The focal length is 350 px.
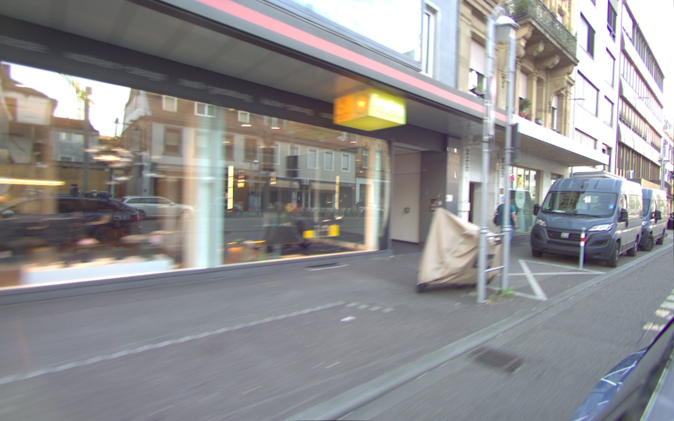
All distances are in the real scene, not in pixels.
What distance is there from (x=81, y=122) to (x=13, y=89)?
2.59m

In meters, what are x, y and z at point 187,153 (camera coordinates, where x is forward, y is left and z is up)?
(6.42, 2.66, 0.93)

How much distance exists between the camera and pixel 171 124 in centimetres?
827

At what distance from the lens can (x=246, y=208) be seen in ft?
39.4

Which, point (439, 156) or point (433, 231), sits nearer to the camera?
point (433, 231)

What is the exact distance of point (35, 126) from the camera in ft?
29.3

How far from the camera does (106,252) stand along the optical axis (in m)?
7.88

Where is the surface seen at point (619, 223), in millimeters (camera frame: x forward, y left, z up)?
(9146, -7524, -427)

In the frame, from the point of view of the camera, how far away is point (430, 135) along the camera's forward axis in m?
10.1

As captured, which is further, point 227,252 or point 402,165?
point 402,165

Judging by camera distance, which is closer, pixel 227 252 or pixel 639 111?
pixel 227 252

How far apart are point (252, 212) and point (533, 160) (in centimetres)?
1239

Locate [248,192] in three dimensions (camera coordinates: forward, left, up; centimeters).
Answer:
(1205, 290, 46)

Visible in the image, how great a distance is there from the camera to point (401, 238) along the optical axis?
1251 cm

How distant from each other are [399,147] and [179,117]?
6389 millimetres

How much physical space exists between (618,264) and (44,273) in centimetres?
1232

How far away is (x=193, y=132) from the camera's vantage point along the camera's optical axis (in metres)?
6.23

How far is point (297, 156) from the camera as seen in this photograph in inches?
547

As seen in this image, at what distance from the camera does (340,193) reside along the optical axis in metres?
15.0

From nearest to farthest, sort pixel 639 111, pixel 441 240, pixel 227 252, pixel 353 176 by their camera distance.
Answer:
pixel 441 240, pixel 227 252, pixel 353 176, pixel 639 111

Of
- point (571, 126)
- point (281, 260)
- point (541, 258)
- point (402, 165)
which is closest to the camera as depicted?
point (281, 260)

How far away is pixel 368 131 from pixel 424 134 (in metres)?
2.33

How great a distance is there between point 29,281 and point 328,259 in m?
5.05
